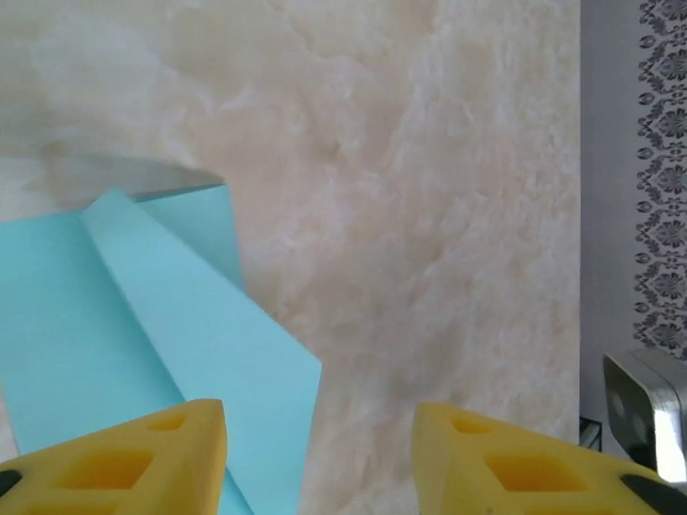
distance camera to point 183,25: 182 mm
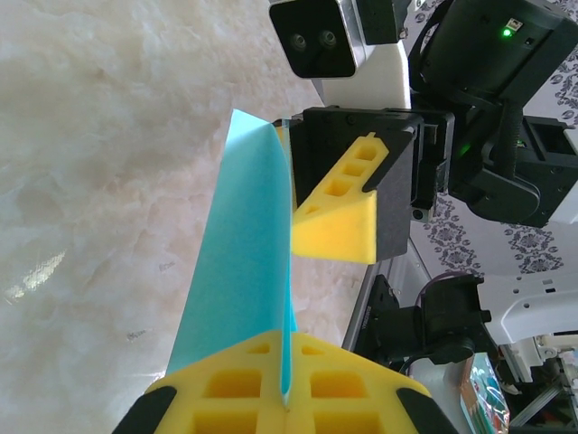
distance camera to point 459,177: 204 mm
